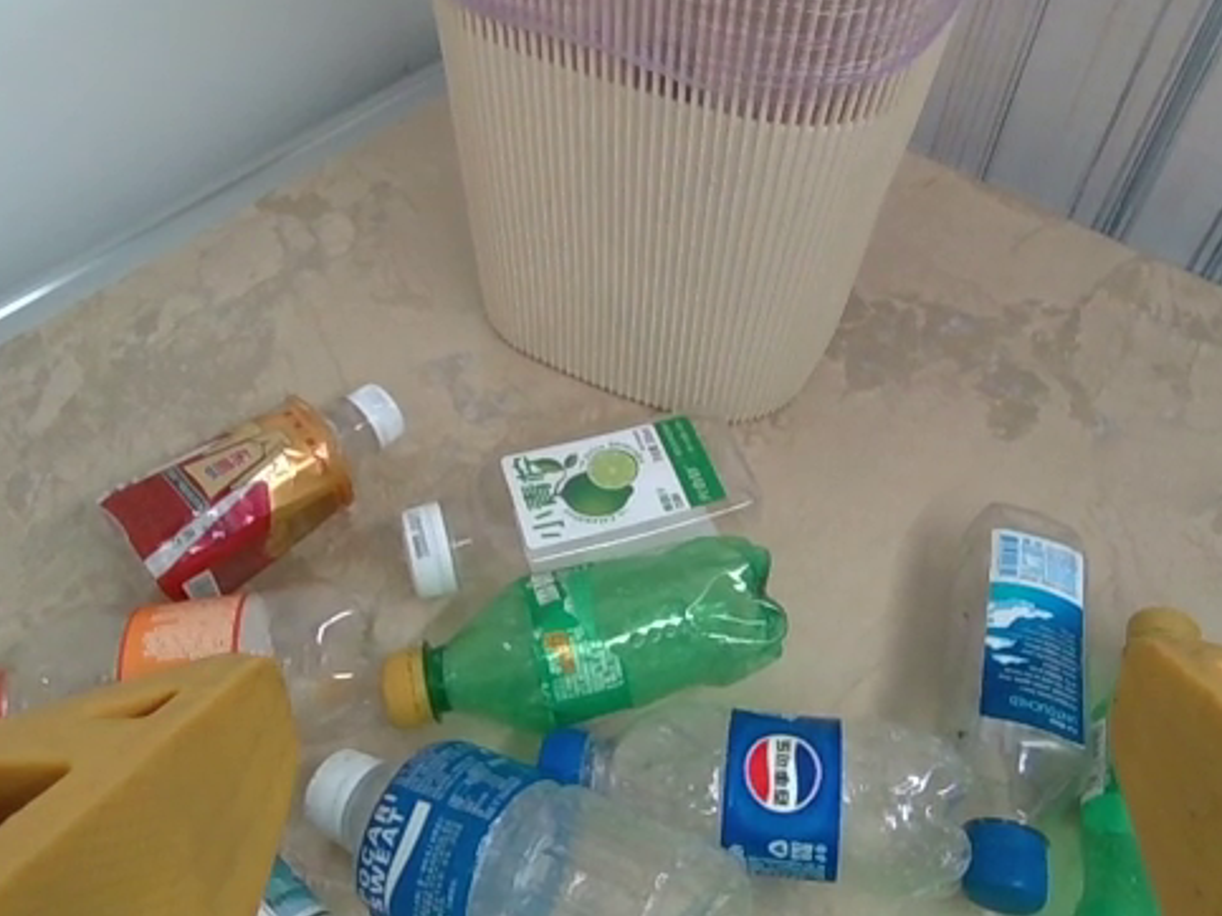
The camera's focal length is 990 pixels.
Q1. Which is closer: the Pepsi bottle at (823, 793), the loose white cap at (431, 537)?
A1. The Pepsi bottle sits closer.

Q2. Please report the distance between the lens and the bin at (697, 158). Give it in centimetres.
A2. Around 40.5 centimetres.

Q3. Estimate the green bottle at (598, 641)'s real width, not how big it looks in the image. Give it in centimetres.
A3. 5.7 centimetres

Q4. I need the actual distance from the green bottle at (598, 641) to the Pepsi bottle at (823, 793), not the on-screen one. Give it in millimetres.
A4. My estimate is 99 millimetres.

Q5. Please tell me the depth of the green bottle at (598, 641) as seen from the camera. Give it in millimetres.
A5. That's 379 millimetres.

